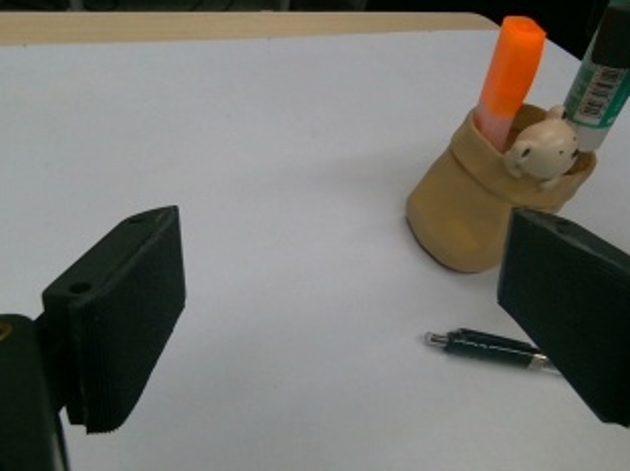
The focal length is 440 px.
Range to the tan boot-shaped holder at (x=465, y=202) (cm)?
23.4 centimetres.
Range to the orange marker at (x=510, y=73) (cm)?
19.9 centimetres.
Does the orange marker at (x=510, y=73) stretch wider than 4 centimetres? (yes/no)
No.
